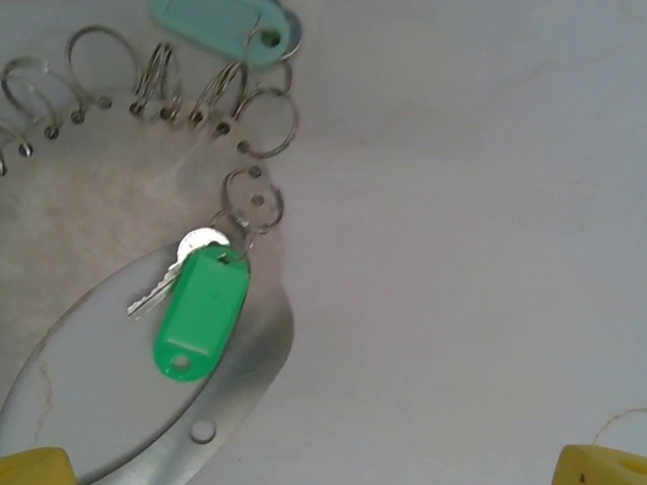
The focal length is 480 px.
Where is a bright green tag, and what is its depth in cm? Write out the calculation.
Location: (201, 315)
Opposite edges: (176, 380), (226, 245)
Size in the image = √((226 - 176)² + (380 - 245)²) = 144 px
Real size ≈ 5.0 cm
Depth = focal length · real size / size in the image = 480 · 5.0 / 144 = 16.7 cm
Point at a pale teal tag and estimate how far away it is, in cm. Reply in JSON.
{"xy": [219, 18], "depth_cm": 15.8}
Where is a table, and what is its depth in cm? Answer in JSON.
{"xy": [500, 244], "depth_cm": 18.3}
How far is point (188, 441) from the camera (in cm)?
16.9
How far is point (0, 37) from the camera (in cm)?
15.0
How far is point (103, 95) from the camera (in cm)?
15.5
